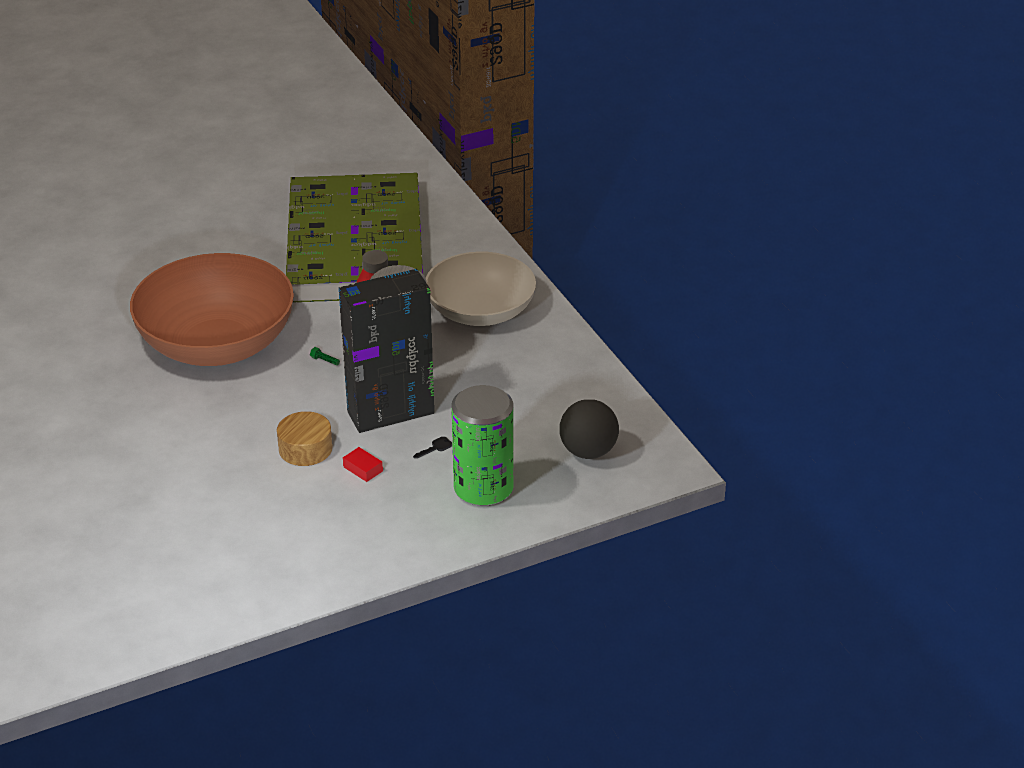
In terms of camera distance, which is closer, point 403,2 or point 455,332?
point 455,332

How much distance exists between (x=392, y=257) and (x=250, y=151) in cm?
37.4

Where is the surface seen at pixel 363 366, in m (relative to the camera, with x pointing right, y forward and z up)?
(-0.165, 2.086, 0.019)

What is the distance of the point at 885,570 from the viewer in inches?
130.63

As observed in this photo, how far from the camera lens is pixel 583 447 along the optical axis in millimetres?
2069

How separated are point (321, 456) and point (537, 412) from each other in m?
0.258

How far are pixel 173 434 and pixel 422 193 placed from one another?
0.574 metres

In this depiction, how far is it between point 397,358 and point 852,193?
2.406m

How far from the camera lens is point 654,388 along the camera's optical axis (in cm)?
372.6

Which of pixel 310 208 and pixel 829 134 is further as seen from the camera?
pixel 829 134

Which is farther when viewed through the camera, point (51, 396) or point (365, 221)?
point (365, 221)

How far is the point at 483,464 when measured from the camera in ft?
6.569

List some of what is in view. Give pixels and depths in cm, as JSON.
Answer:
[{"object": "ball", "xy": [589, 429], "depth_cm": 206.1}, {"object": "cylinder", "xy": [304, 438], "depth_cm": 208.6}]

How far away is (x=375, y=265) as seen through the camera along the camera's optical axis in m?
2.205

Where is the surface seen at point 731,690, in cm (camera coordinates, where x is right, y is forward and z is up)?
(36.2, 309.5, -50.6)

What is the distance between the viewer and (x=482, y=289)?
2357 millimetres

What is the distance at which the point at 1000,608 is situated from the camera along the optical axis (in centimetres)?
324.4

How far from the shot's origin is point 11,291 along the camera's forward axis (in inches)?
93.00
